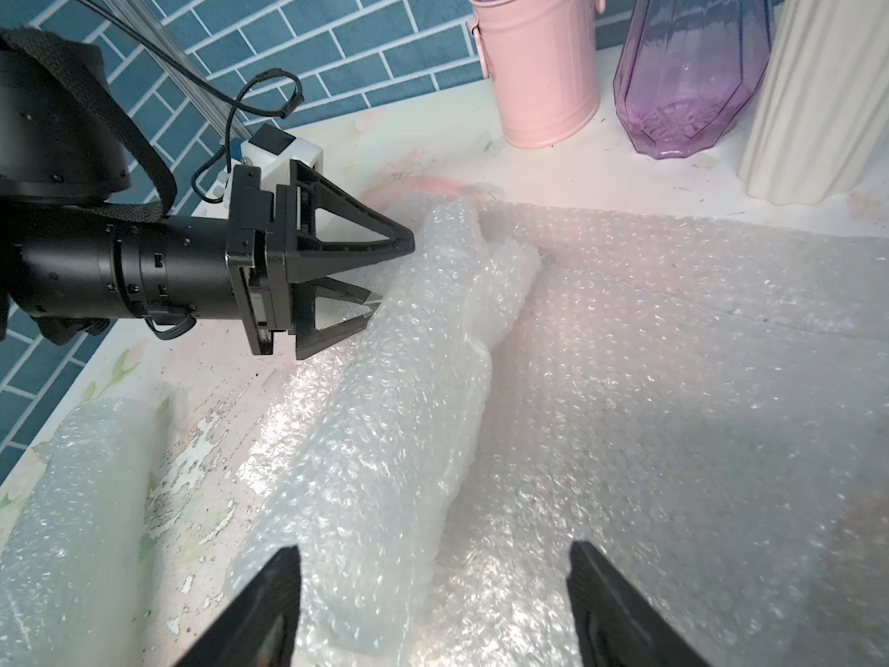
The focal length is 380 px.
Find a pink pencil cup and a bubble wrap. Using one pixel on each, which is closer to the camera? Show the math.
Pink pencil cup: at (536, 45), depth ≈ 28.9 cm
Bubble wrap: at (339, 484), depth ≈ 16.9 cm
Compare the depths: 16.9 < 28.9
Closer to the camera: bubble wrap
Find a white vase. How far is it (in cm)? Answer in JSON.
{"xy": [854, 49], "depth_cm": 16.9}
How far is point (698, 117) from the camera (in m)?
0.26
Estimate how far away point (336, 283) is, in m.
0.26
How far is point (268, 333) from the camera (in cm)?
23.9
